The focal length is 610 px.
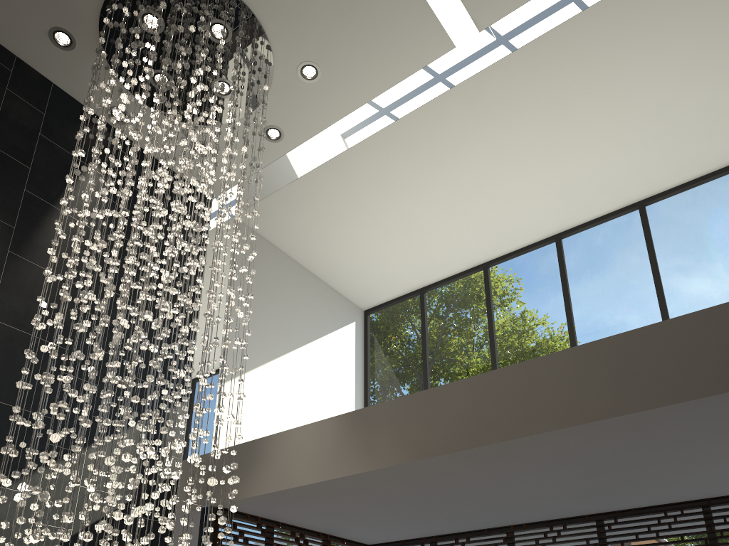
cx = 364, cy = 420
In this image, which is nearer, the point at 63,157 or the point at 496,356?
the point at 63,157

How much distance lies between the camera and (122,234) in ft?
11.1

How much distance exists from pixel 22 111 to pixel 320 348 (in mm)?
3586

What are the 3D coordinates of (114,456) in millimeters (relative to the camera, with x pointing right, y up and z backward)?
(-1530, -224, -3765)

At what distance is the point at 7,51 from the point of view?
4.73m

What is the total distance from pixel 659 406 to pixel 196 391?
380cm

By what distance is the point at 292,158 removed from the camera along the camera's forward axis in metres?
5.75

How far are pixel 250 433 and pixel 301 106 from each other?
2.94 m

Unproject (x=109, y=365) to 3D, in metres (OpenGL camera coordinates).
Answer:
(-1.54, 0.33, -3.71)

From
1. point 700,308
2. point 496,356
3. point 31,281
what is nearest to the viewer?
point 31,281

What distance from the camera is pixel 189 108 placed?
4.10 meters

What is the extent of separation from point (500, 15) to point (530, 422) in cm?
308

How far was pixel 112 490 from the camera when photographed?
3277 millimetres

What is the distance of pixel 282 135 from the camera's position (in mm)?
5497

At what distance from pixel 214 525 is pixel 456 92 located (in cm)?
416

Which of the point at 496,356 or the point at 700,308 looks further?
the point at 496,356

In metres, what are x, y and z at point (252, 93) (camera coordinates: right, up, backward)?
(-0.86, 2.52, -4.72)

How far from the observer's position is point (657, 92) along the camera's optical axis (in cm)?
509

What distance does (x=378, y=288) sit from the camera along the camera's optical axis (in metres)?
7.71

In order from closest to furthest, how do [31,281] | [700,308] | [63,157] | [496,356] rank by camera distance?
[31,281], [63,157], [700,308], [496,356]

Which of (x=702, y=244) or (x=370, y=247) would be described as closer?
(x=702, y=244)

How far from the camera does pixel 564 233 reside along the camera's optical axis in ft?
21.9

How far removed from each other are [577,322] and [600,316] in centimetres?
23
